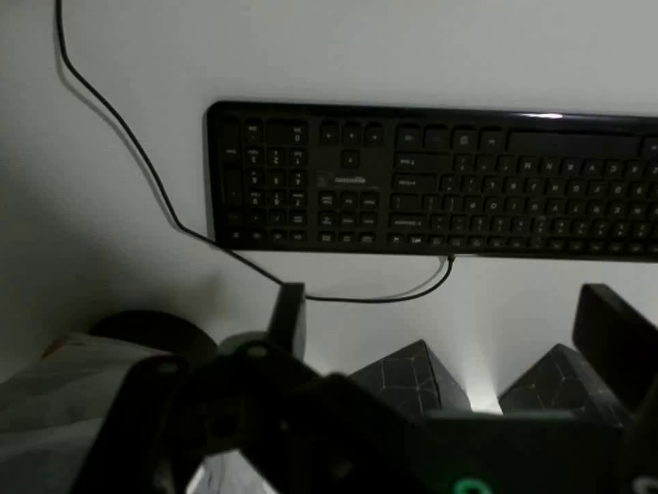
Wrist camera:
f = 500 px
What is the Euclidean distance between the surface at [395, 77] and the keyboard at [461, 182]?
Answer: 11 cm
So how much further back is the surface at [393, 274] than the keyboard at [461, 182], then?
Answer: 7 cm
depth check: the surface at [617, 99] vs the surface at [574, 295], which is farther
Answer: the surface at [574, 295]
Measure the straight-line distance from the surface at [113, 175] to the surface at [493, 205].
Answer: 35 cm
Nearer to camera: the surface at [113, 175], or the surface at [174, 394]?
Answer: the surface at [174, 394]
